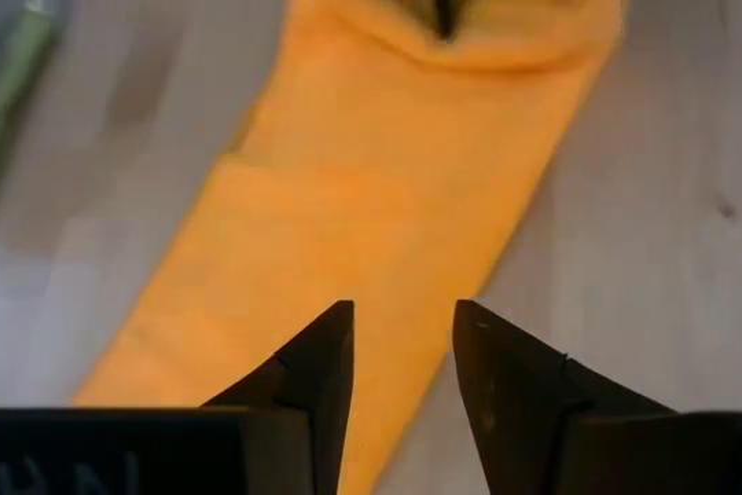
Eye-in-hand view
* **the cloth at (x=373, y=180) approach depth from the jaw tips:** 12.4 centimetres
